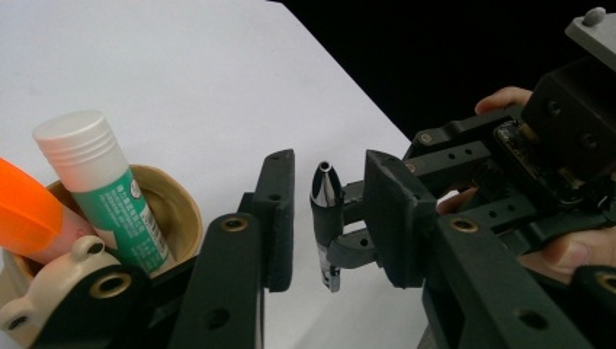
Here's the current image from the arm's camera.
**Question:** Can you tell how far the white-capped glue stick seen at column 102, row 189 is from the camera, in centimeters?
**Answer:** 13.3

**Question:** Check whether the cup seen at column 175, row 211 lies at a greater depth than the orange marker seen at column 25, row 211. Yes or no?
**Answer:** Yes

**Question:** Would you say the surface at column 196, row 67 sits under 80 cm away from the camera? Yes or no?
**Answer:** Yes

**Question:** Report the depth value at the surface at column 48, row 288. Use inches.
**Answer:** 3.8

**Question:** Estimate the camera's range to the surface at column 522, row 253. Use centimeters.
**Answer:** 13.4

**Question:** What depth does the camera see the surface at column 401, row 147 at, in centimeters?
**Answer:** 48.7

